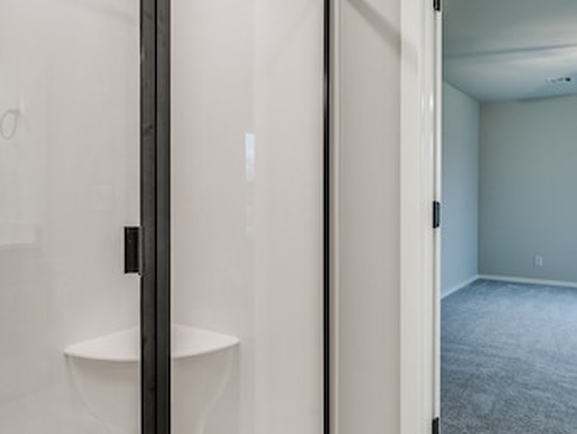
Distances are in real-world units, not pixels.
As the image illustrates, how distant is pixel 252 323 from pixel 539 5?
3.12 m

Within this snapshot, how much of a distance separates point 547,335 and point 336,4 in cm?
359

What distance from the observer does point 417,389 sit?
1632 millimetres

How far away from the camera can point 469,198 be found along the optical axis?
6688mm

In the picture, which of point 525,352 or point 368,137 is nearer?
point 368,137

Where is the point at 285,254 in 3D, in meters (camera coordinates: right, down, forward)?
(0.00, 0.13, 1.77)

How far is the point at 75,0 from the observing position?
147 centimetres

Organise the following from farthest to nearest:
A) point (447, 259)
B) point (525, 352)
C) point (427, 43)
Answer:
point (447, 259)
point (525, 352)
point (427, 43)

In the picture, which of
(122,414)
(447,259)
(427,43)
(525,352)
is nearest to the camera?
(122,414)

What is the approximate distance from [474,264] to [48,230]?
6.43m

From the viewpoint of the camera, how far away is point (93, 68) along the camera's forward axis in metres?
1.40

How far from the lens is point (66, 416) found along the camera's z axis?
5.18 feet

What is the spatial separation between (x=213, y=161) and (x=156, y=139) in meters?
0.32

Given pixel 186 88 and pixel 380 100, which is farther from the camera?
pixel 380 100

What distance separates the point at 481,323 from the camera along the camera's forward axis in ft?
15.1

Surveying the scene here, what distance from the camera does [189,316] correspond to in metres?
1.42

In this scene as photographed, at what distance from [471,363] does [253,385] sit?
2313mm

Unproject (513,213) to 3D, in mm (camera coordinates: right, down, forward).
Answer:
(3162, -46, 6729)

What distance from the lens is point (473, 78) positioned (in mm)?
5563

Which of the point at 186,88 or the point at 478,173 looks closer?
the point at 186,88

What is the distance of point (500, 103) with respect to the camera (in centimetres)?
679

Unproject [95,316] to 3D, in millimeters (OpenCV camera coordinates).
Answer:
(-517, 271, 1437)

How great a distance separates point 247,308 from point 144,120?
748 millimetres
